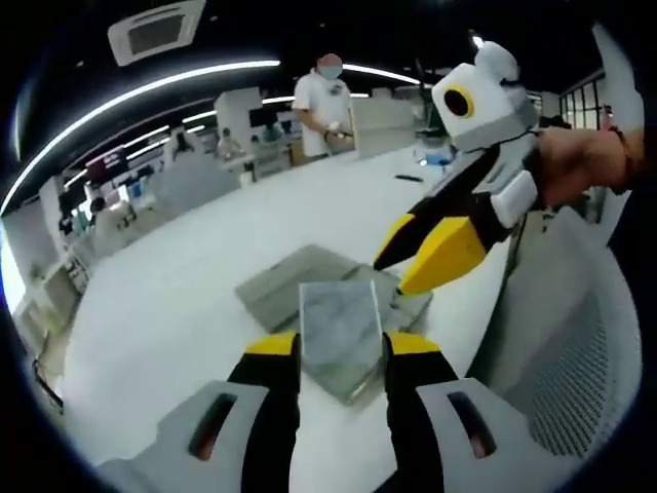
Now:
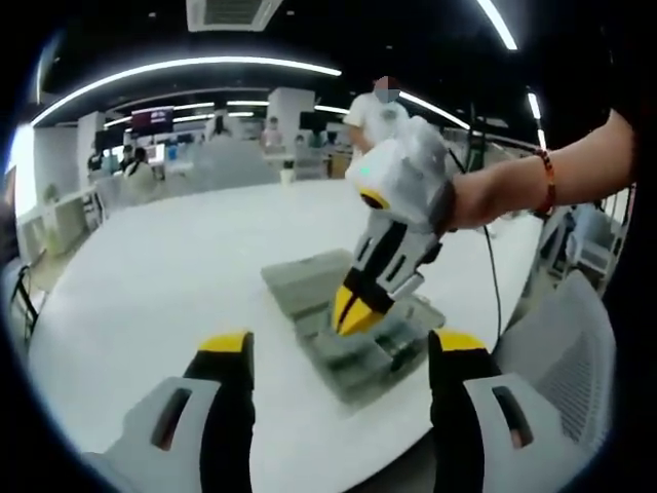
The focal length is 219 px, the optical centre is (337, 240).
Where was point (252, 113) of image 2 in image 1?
[202, 126]
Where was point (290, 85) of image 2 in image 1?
[233, 88]
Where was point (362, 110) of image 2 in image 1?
[309, 92]
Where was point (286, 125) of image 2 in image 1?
[239, 128]
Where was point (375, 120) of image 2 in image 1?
[323, 98]
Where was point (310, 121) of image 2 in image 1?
[261, 117]
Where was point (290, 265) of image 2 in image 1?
[261, 276]
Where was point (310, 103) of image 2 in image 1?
[256, 99]
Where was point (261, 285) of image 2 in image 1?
[239, 305]
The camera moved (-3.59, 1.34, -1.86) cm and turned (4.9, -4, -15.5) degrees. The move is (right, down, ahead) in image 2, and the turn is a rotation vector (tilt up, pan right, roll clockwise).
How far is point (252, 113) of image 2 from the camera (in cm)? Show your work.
Same point in image 1: (202, 126)
Lens distortion: too large to triangulate
Estimated depth ~ 405.9 cm
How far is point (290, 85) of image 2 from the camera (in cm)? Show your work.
Same point in image 1: (233, 88)
Lens distortion: too large to triangulate
Estimated depth ~ 383.6 cm
